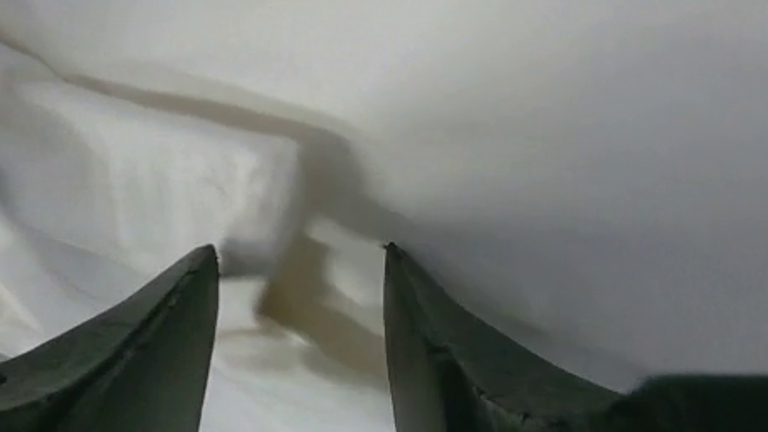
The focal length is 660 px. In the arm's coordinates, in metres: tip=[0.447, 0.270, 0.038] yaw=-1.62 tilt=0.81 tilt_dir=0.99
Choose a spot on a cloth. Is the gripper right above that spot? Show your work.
Cloth: at (531, 17)
Going straight down, the gripper lands at: (341, 237)
Gap right in the image ≈ 0.039 m
Gap up in the image ≈ 0.060 m
Image right, in the arm's axes = (cos(yaw), sin(yaw)) = (cos(-1.62), sin(-1.62)) = (-0.049, -0.999)
Image up, in the arm's axes = (-sin(yaw), cos(yaw)) = (0.999, -0.049)
Move = gap right · image right + gap up · image up = 0.039 · (-0.049, -0.999) + 0.060 · (0.999, -0.049) = (0.058, -0.042) m
Target = tip + move = (0.447, 0.270) + (0.058, -0.042) = (0.505, 0.228) m
Distance to move = √(0.058² + (-0.042)²) = 0.072 m
Lined up (within 0.02 m)? 0.072 ≥ 0.02, so no
